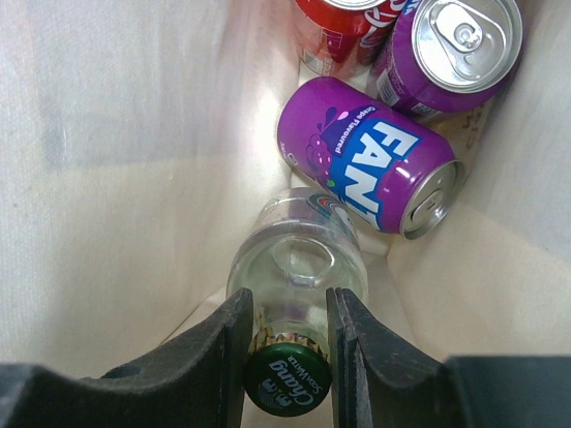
> Between the purple Fanta can seen at 395,173 and the green cap seen at 288,377, which is nearer the lens?
a: the green cap b: the purple Fanta can
a
> What depth would a depth sensor at the camera report for the bottle seen at 301,251?
a: 1.57 m b: 0.17 m c: 0.35 m d: 0.74 m
b
